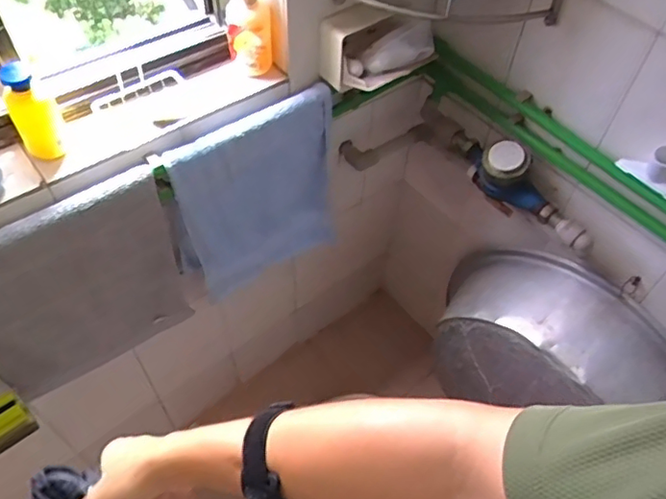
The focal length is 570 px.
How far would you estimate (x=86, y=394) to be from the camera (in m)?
1.190

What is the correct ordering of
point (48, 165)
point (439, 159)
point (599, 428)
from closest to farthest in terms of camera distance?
point (599, 428), point (48, 165), point (439, 159)

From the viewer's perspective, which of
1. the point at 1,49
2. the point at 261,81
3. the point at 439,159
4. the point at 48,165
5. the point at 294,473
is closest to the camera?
the point at 294,473

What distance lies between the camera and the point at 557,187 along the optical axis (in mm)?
1008

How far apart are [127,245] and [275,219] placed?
11.85 inches

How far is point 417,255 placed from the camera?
1551 mm

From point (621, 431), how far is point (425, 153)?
1.057m

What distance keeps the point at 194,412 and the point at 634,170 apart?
1.155 meters

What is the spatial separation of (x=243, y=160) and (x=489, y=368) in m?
0.673

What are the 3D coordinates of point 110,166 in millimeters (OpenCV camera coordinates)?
(-317, -118, 819)

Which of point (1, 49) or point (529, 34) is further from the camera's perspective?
point (529, 34)

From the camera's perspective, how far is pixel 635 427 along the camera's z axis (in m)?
0.280

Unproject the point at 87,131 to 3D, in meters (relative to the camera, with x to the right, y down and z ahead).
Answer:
(-0.348, -0.167, 0.818)

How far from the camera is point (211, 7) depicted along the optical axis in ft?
3.158

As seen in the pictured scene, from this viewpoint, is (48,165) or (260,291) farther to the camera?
(260,291)

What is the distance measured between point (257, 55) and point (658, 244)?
0.701 metres

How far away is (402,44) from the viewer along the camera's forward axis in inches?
37.21

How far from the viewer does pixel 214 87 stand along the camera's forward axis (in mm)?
898

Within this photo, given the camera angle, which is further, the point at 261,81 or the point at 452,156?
the point at 452,156

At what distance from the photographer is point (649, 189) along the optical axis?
84.9cm

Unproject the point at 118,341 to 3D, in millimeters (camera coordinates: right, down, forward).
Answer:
(-390, 167, 1046)

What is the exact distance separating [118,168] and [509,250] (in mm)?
855

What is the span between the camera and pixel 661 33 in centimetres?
75.8
